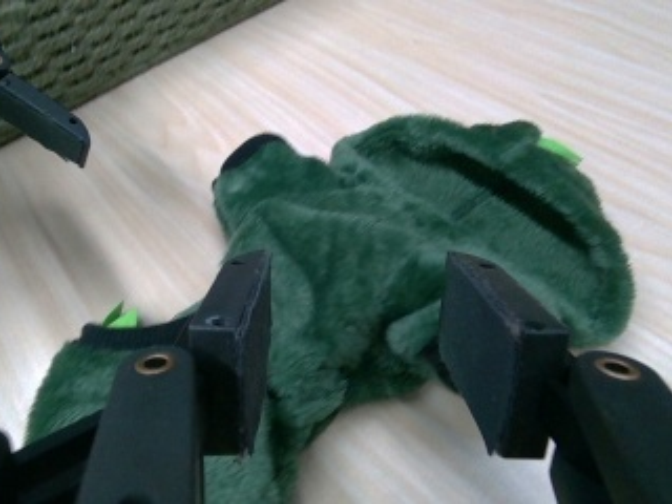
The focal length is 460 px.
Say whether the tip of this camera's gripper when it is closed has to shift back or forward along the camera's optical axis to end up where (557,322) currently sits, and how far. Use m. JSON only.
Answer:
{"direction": "back", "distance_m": 0.039}

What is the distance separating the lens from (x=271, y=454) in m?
0.150

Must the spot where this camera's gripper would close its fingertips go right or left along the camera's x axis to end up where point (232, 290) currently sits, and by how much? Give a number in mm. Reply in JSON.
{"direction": "left", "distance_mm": 22}

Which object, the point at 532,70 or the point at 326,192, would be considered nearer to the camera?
the point at 326,192

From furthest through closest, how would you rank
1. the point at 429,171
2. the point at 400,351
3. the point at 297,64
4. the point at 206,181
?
the point at 297,64 → the point at 206,181 → the point at 429,171 → the point at 400,351

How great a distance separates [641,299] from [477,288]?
15.7 centimetres

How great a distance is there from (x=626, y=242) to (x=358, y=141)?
0.453ft

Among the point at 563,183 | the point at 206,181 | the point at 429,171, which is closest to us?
the point at 563,183

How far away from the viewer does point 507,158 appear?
0.630ft

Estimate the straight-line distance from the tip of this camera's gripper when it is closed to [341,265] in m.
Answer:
0.053

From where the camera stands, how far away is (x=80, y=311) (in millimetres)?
221

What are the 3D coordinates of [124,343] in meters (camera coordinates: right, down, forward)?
(-0.065, 0.028, 0.137)

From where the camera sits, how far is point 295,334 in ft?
0.537

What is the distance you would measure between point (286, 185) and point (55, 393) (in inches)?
4.75

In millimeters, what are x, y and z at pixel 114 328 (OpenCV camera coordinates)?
(-73, 25, 146)

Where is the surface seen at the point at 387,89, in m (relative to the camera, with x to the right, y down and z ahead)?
(0.033, -0.105, 0.297)

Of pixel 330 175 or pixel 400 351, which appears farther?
pixel 330 175

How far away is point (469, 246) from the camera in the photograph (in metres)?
0.186

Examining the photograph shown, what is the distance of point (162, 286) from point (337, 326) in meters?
0.109

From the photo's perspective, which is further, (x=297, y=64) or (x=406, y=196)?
(x=297, y=64)

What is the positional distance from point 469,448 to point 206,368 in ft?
0.447

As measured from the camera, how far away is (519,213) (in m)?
0.220

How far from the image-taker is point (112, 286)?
22.8 centimetres

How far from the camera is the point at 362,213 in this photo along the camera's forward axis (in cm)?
19.0

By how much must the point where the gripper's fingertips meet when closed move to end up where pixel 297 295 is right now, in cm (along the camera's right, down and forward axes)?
(-1.8, 1.0, 5.9)

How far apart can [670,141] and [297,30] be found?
25.5 cm

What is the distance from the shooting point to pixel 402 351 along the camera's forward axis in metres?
0.154
